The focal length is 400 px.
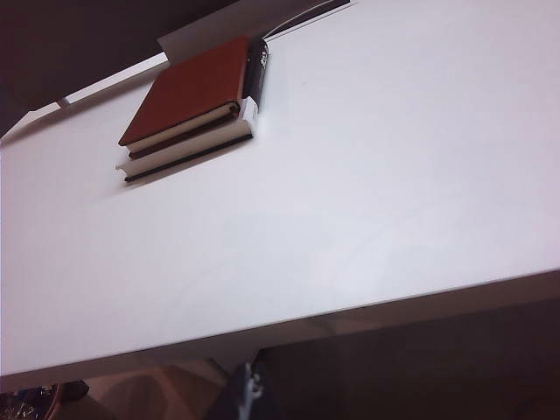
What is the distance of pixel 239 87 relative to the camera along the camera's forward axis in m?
0.449

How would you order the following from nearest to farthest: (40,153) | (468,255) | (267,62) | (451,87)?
(468,255) < (451,87) < (267,62) < (40,153)

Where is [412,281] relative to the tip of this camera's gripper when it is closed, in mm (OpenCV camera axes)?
(83, 5, 135)

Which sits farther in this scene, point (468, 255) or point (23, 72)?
point (23, 72)

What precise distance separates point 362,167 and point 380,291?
12.2cm

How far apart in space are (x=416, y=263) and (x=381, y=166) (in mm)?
103

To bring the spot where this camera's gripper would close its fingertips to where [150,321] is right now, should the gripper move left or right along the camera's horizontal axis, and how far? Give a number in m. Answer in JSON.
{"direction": "left", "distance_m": 0.092}

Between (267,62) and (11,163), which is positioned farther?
(11,163)

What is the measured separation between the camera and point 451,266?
0.745 ft

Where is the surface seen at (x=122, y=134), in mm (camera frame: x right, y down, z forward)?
(-258, -118, 632)

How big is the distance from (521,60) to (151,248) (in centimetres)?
36.3

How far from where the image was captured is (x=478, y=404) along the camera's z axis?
2.692ft

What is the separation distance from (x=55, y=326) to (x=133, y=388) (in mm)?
1025

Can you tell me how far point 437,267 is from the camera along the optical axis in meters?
0.231

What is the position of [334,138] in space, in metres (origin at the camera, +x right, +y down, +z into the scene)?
(0.047, -0.066, 0.373)

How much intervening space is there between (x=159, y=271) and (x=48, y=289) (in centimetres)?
13.7

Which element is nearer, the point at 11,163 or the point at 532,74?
the point at 532,74

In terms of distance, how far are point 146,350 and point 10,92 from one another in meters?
0.896

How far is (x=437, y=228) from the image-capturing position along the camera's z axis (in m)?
0.250

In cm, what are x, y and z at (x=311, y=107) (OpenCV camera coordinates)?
(2.9, -11.2, 43.8)

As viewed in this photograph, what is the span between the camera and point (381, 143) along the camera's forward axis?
33.8 cm

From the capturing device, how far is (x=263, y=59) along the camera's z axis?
0.575m

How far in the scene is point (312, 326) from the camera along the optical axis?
24.7 cm

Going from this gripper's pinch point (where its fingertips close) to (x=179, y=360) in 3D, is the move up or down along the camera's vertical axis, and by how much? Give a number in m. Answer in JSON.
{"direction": "down", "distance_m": 0.070}

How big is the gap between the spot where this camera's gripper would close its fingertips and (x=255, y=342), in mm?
174

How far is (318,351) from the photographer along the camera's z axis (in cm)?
105.3

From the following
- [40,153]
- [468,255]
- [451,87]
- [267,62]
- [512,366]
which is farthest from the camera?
[512,366]
